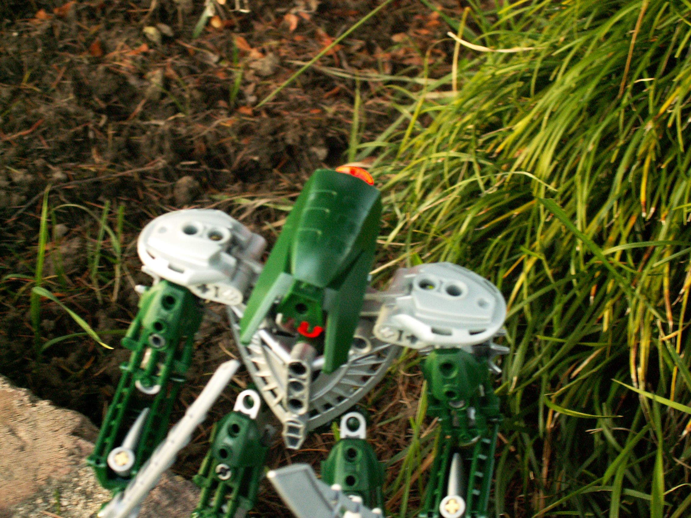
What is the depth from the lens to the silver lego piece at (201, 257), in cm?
32.5
